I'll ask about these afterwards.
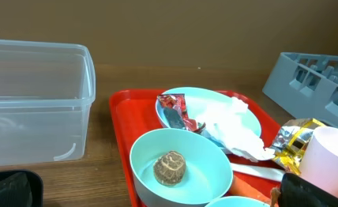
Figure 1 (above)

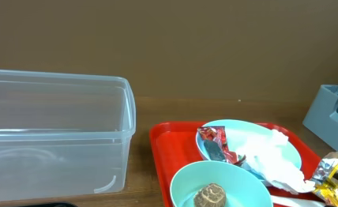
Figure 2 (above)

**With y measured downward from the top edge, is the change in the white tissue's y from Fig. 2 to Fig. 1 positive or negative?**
negative

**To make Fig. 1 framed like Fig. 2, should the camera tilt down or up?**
up

